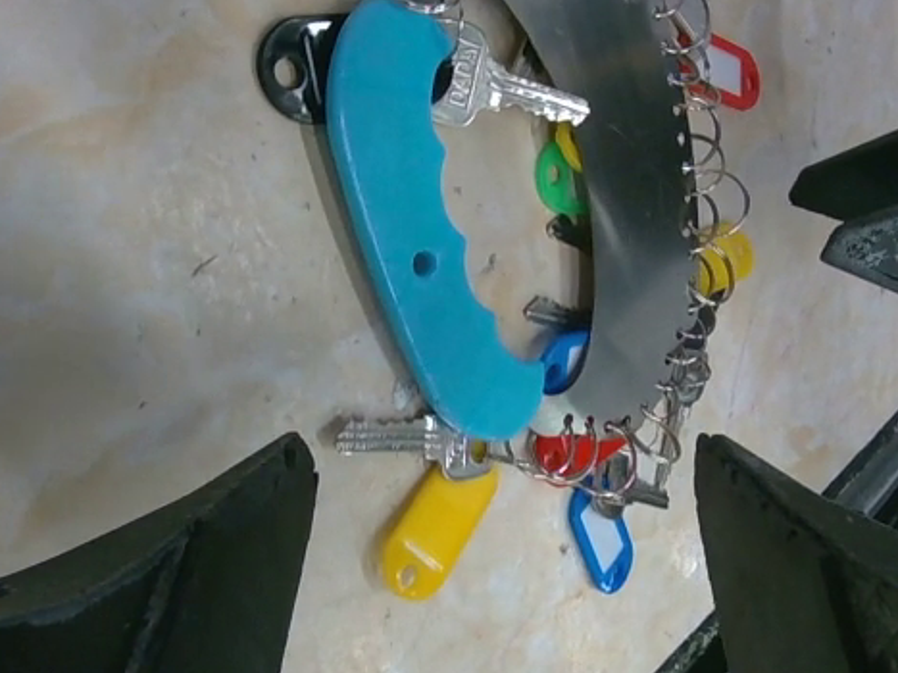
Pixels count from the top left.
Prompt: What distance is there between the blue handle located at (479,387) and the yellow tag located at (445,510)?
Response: Around 3 cm, point to point.

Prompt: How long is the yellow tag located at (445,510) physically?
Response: Approximately 3 cm.

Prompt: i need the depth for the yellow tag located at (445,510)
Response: 20 cm or so.

